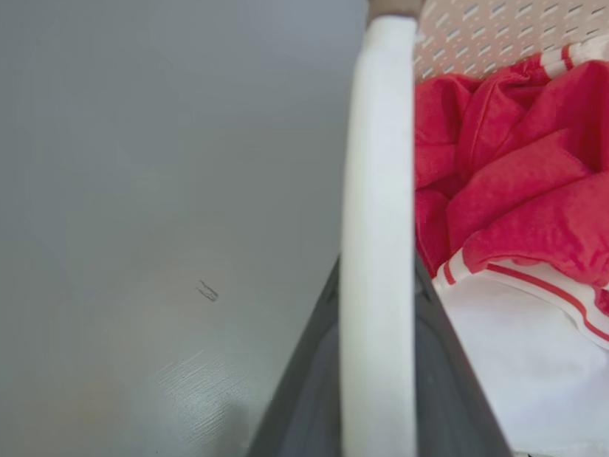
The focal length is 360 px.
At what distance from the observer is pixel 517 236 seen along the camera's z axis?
14.1 centimetres

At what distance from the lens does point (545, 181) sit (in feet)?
0.467

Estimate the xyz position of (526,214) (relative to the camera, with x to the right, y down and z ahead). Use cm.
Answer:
(9.4, -0.6, 14.0)

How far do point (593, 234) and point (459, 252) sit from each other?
0.055m

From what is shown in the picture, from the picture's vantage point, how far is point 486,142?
0.163 metres

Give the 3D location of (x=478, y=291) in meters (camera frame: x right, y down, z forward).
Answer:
(0.082, 0.030, 0.160)

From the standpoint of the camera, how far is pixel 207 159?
26.9 centimetres

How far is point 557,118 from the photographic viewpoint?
153 mm

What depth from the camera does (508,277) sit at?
0.513 feet

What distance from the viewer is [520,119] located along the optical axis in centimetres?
16.1

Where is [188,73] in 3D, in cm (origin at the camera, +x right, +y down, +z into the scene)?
(-8.3, -11.2, 27.4)

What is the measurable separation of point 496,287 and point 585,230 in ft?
0.155

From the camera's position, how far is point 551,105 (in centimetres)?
15.1

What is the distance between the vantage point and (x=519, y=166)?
0.484ft
